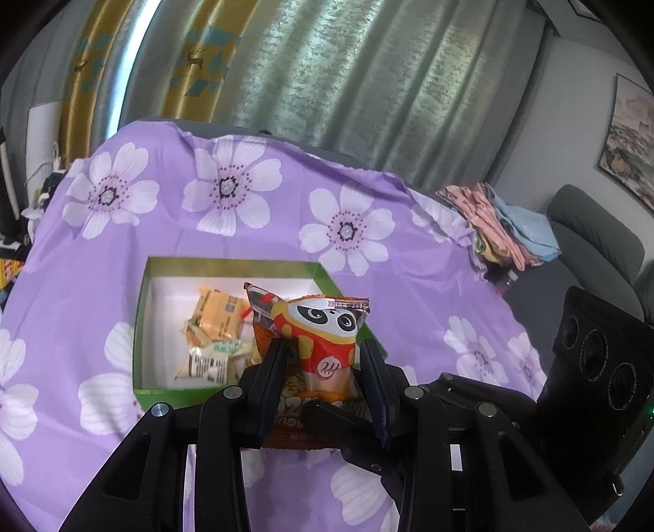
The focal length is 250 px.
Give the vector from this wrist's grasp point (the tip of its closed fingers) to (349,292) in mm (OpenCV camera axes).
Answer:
(47, -11, 352)

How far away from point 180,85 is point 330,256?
0.79 m

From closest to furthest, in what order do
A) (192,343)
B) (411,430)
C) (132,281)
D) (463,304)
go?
(411,430) < (192,343) < (132,281) < (463,304)

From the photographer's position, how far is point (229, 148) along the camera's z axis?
45.3 centimetres

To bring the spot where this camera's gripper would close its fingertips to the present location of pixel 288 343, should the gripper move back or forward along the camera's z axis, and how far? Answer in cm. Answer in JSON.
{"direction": "back", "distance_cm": 2.0}

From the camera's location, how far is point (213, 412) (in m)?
0.07

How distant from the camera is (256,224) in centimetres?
53.7

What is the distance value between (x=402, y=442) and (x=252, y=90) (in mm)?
960

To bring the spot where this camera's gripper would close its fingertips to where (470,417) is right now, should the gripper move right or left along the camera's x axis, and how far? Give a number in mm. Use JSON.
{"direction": "right", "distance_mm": 50}

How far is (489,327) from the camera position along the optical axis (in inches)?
24.08

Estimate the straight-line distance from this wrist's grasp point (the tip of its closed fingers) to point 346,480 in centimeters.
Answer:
20.1

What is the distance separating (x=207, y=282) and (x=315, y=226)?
0.30 metres

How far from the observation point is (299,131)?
0.84 meters

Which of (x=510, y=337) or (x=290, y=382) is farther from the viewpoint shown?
(x=510, y=337)

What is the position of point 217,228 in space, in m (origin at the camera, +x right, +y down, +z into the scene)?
(-0.237, -0.114, 0.512)

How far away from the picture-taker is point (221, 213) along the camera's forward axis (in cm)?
50.1

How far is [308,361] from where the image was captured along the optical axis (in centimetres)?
10.5

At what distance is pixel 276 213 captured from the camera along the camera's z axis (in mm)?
538

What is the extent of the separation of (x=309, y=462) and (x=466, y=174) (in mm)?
1442

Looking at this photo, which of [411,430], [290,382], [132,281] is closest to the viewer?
[411,430]

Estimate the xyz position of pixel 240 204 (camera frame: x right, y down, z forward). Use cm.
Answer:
(-18.3, -16.3, 50.7)

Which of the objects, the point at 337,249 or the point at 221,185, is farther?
the point at 337,249

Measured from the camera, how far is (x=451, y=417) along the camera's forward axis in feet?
0.22

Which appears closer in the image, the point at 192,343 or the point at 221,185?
the point at 192,343

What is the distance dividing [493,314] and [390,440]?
78.3 centimetres

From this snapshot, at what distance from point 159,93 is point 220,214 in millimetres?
665

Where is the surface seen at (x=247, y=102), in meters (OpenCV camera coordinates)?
(-0.266, -0.613, 0.687)
